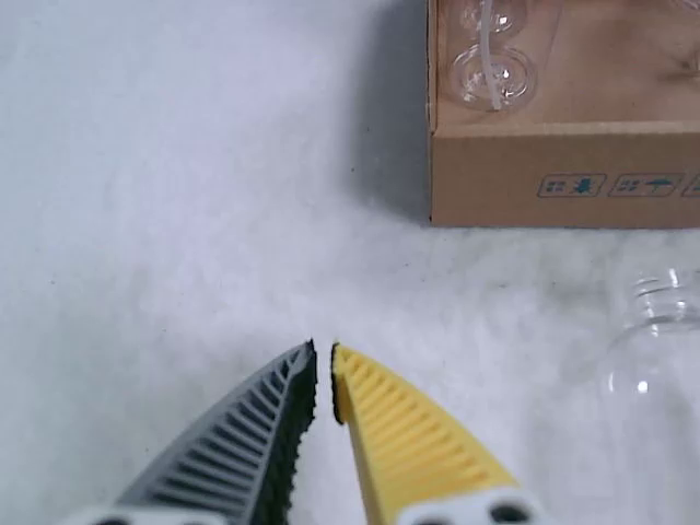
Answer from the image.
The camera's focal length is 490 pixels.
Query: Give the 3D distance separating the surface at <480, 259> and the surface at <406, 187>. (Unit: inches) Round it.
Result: 2 in or so.
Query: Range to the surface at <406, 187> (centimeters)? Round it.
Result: It's roughly 21 cm from the lens.
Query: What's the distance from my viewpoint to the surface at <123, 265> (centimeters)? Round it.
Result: Roughly 21 cm.
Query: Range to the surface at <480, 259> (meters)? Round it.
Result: 0.19 m, roughly.
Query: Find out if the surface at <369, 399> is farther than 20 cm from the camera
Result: No
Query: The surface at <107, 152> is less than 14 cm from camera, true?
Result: No
